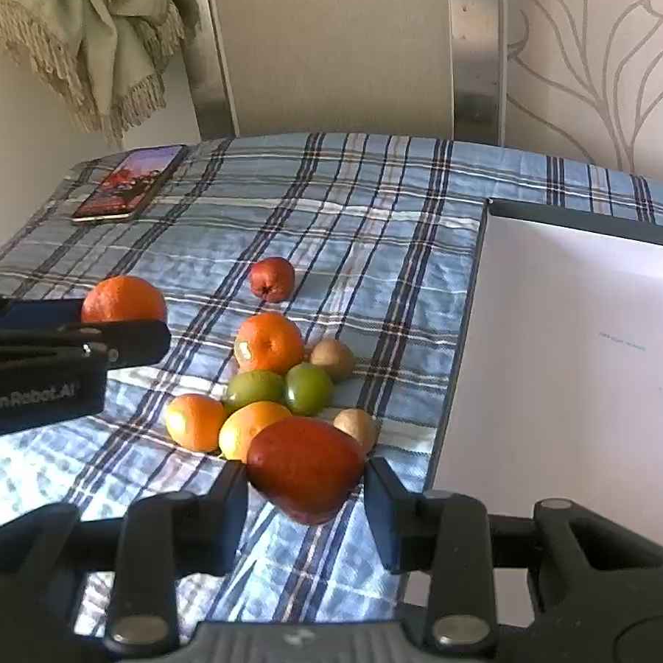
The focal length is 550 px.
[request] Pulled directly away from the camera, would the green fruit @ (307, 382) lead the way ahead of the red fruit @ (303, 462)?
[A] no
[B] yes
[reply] B
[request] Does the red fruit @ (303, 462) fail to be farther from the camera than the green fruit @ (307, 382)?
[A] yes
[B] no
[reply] A
